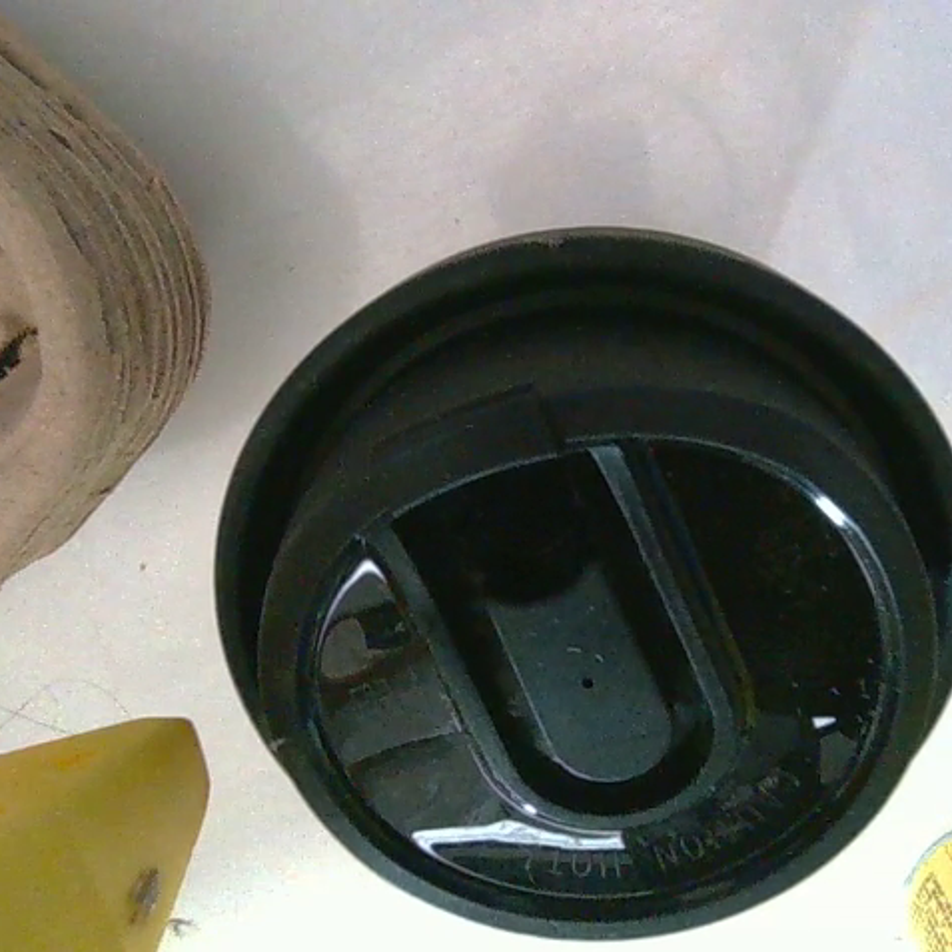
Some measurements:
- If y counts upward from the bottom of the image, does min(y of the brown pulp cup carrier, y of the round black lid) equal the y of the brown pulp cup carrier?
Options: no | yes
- no
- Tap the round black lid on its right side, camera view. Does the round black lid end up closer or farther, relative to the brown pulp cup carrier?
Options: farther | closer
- closer
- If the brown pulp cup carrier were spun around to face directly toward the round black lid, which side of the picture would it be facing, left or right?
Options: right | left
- right
